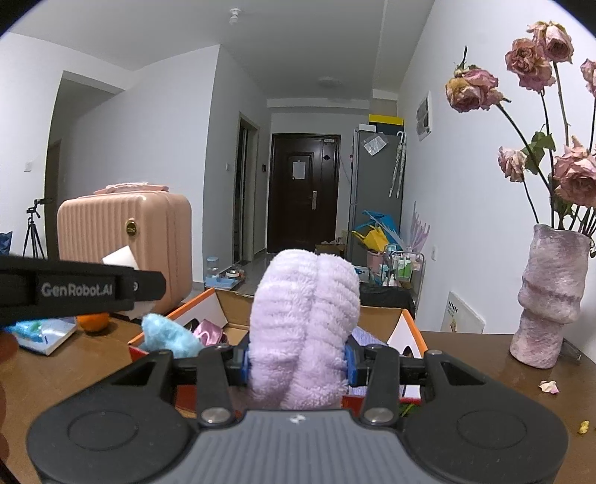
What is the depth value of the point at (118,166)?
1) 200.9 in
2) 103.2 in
2)
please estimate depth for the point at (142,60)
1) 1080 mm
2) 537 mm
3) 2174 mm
3)
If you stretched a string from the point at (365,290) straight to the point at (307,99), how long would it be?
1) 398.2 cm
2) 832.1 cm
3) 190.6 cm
1)
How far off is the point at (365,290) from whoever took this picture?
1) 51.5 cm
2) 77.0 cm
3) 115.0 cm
3)
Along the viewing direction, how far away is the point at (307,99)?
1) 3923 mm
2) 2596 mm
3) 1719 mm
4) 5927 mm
1)
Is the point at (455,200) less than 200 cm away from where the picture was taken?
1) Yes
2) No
1)
